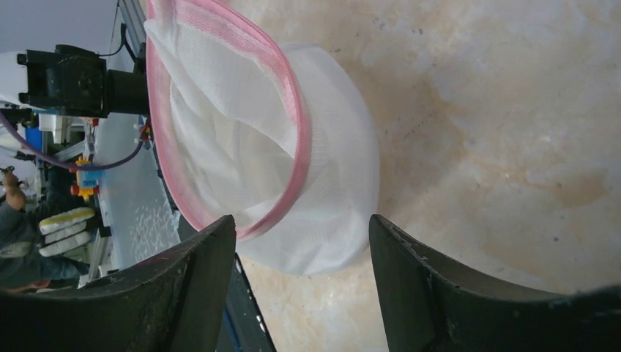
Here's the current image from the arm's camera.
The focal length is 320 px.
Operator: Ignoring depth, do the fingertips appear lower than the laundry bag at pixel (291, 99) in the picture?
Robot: Yes.
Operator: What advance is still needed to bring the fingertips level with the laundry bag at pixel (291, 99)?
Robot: About 0.024 meters, forward only.
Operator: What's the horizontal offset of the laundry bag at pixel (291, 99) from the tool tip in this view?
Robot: Estimate: 0.003 meters left.
